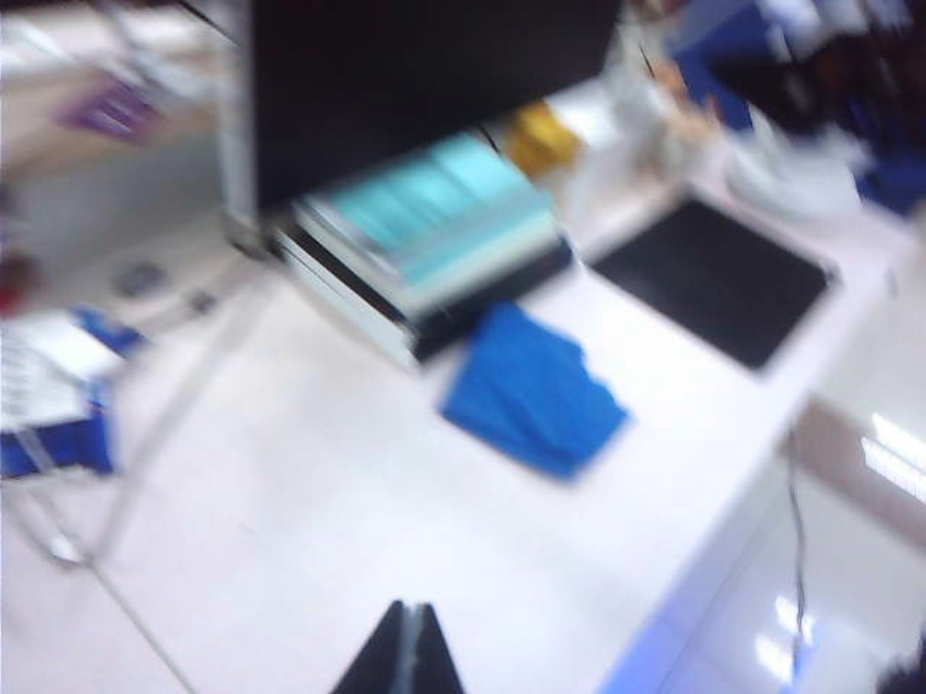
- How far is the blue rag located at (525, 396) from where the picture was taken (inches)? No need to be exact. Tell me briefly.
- Roughly 27 inches.
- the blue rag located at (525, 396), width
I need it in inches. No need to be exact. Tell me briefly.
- Best guess: 7 inches.
